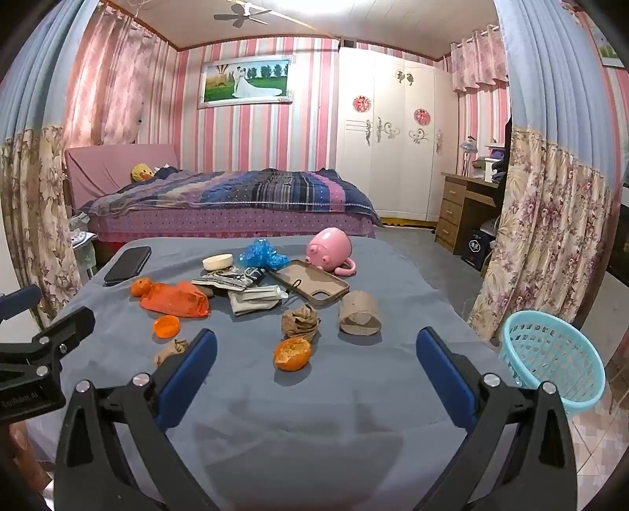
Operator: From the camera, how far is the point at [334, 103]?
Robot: Roughly 109.1 inches
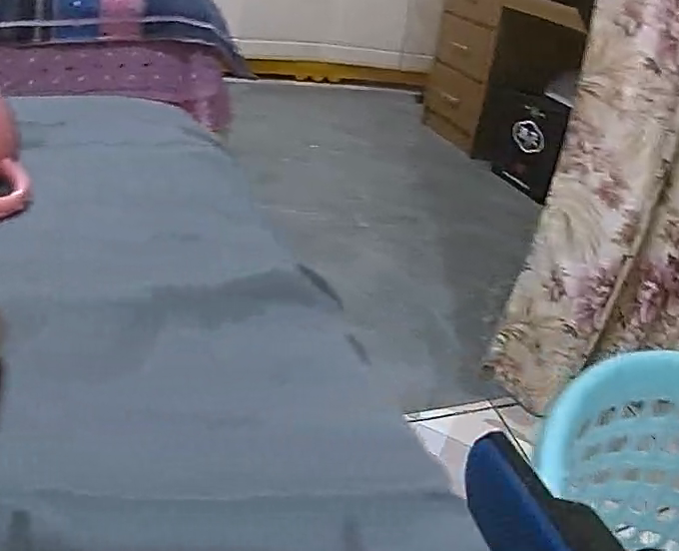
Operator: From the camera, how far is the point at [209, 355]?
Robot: Roughly 9.9 inches
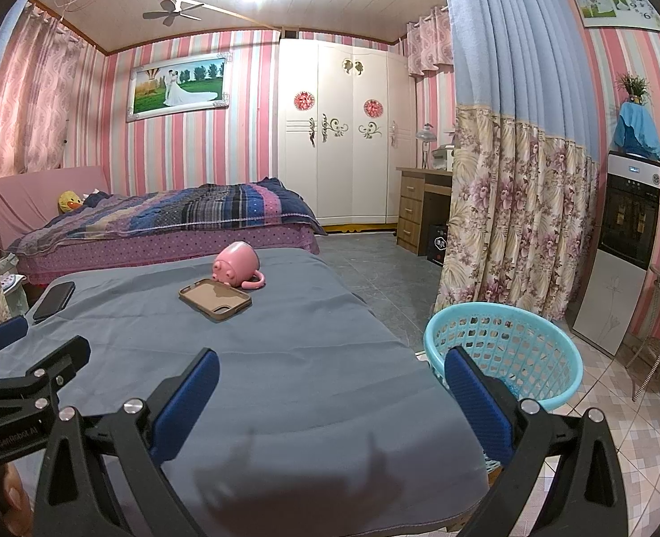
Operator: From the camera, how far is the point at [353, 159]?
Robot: Roughly 107.8 inches
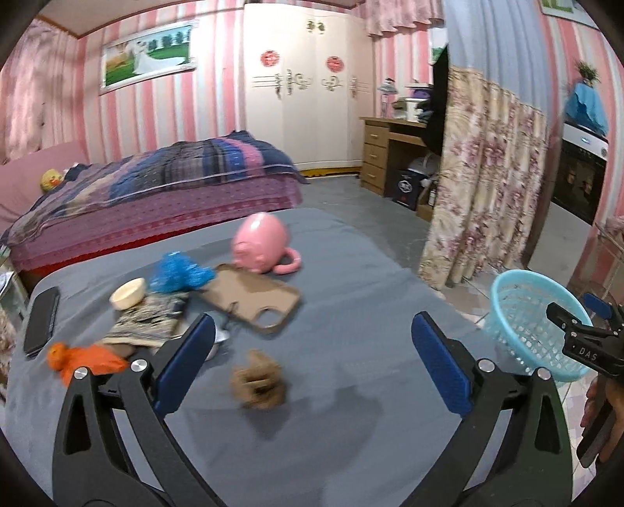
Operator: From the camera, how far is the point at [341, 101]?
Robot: Roughly 95.2 inches
